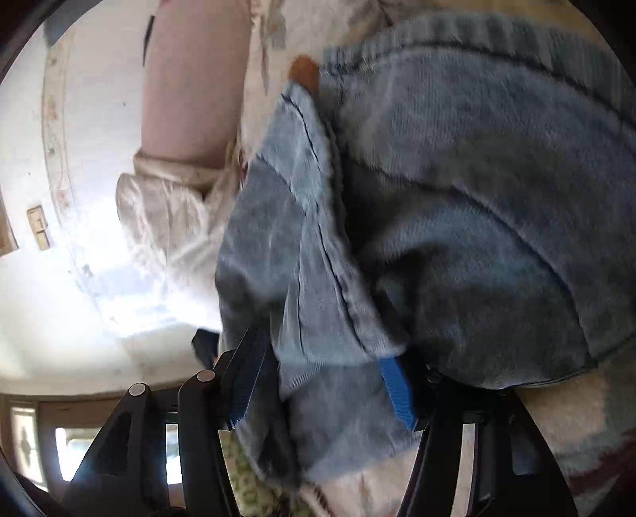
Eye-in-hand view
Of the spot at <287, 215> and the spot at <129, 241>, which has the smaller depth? spot at <287, 215>
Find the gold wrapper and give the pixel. No gold wrapper in view
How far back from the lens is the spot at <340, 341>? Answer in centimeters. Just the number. 9.2
